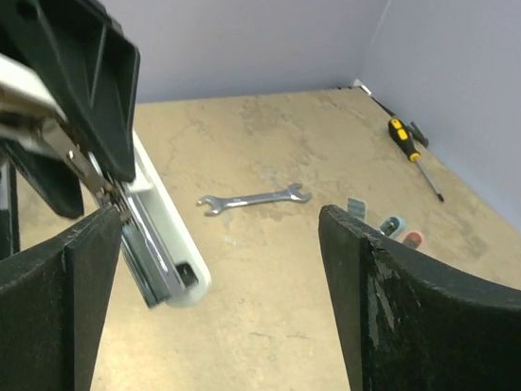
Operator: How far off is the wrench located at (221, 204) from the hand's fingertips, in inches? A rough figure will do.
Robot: about 17in
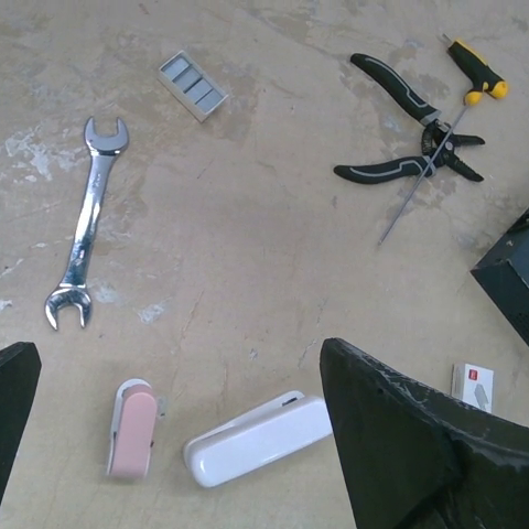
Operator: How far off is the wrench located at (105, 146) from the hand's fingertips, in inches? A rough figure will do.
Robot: about 10in
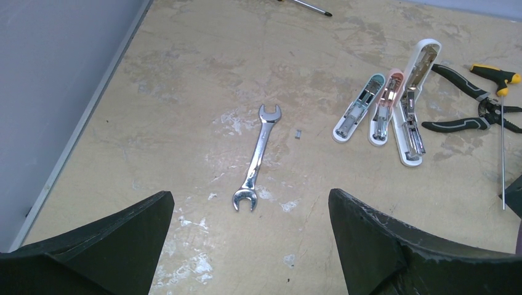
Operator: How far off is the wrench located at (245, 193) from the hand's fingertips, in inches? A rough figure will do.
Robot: about 9in
